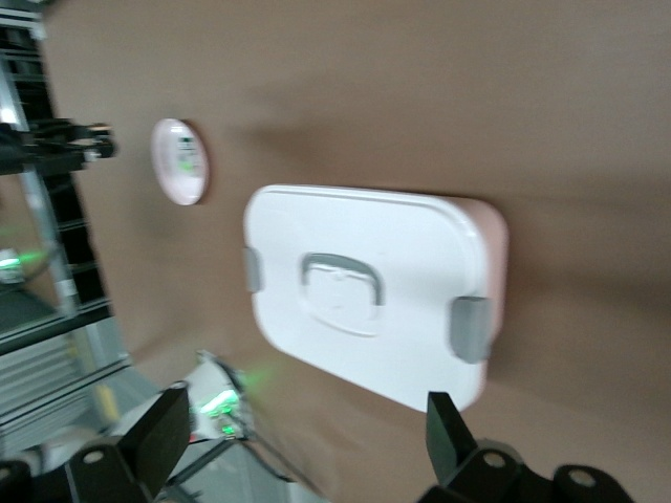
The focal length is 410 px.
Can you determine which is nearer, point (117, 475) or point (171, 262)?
point (117, 475)

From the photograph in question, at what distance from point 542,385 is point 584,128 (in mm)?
313

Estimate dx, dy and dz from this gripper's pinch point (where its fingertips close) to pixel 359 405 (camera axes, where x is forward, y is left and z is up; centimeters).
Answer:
(58.5, -4.9, -22.1)

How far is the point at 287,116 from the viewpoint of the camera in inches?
25.86

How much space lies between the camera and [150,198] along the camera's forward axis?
1.039m

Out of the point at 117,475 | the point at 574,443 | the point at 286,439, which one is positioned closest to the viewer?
the point at 117,475

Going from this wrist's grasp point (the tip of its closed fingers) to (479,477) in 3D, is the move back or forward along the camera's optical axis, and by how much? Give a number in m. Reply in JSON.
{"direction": "back", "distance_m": 0.065}

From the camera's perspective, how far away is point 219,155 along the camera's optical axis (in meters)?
0.802

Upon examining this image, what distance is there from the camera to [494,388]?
1.834ft

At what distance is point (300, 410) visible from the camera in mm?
881

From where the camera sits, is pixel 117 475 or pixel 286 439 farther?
pixel 286 439

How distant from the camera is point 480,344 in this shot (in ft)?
1.240

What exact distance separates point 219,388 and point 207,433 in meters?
0.120

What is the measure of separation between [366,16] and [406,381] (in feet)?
1.497

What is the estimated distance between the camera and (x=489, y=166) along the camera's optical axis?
18.78 inches

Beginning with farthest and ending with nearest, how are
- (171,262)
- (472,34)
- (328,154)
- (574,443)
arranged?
(171,262) > (328,154) > (574,443) > (472,34)

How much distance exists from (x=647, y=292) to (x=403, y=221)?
10.43 inches

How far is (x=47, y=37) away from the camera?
3.808 feet

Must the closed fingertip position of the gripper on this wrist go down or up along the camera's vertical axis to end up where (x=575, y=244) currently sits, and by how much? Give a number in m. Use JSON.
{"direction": "up", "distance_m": 0.069}

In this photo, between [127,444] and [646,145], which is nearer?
[127,444]

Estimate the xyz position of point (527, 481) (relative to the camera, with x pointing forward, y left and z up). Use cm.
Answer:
(10.2, -4.8, -5.8)

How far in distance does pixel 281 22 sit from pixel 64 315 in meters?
2.015

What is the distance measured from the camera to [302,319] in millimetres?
533

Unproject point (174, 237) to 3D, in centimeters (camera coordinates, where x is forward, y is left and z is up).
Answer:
(101.6, 41.1, 4.0)

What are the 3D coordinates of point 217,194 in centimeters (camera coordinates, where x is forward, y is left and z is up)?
(84.6, 25.2, 12.3)

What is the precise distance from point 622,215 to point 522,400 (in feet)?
0.892

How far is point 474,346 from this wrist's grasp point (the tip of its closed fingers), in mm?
256
